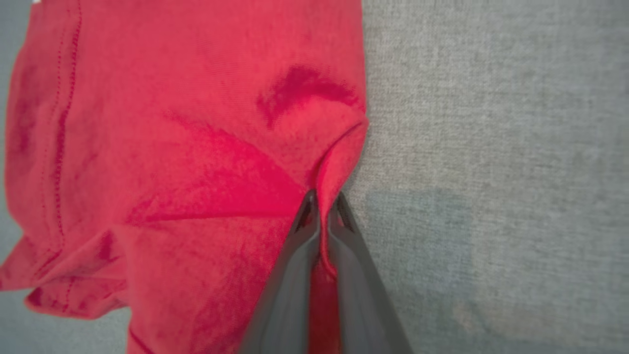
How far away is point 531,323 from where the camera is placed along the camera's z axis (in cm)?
8.1

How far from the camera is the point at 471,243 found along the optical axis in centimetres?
8.7

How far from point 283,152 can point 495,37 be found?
93 millimetres

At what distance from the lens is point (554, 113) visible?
81mm

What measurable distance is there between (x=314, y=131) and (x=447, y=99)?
0.173 ft

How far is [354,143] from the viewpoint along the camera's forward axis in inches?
3.79

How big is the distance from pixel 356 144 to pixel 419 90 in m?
0.033

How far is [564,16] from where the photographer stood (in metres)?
0.082

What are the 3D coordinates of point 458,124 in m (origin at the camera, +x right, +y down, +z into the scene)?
(0.054, -0.019, 0.090)

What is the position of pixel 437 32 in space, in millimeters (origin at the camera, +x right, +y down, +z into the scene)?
(49, -57, 94)

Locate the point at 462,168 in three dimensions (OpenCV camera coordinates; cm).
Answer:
(5.5, -0.3, 8.9)

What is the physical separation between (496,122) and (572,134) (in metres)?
0.025

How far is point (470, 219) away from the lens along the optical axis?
87 mm

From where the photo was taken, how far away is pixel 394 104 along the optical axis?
9.7 cm

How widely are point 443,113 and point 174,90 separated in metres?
0.119

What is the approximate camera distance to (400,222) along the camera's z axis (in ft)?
0.308

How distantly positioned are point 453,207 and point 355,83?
6.0 cm

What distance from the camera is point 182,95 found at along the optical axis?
113mm
